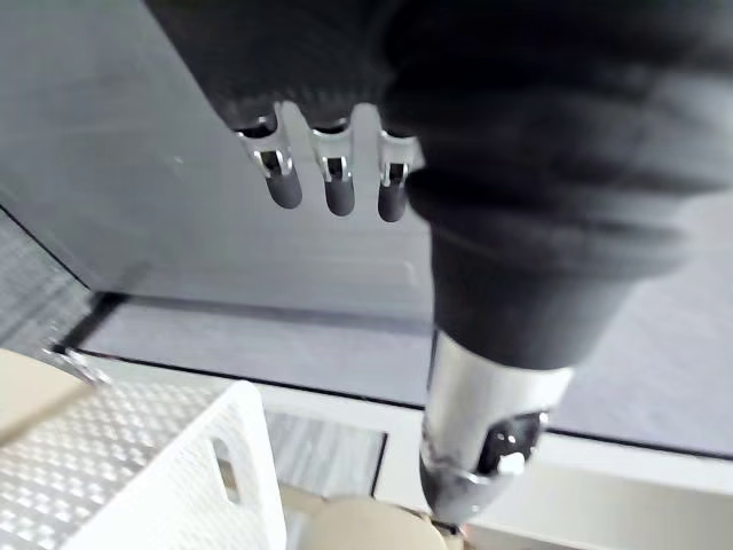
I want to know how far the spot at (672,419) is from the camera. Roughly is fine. 15in
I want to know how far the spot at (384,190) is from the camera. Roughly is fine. 6in
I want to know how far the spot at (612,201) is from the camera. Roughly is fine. 3in
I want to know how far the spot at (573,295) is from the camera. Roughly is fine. 3in
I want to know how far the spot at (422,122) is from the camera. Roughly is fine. 2in
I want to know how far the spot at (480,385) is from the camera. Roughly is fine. 5in
